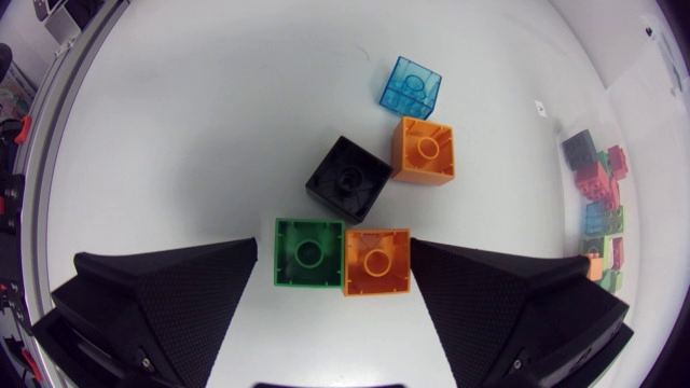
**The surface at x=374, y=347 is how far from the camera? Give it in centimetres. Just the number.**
11.6

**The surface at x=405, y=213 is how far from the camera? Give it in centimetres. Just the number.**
13.7

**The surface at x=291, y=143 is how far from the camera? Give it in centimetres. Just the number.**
14.2

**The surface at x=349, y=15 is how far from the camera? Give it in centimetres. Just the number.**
17.8

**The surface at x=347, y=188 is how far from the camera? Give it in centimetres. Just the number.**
11.6

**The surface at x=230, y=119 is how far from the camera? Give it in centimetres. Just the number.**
14.3

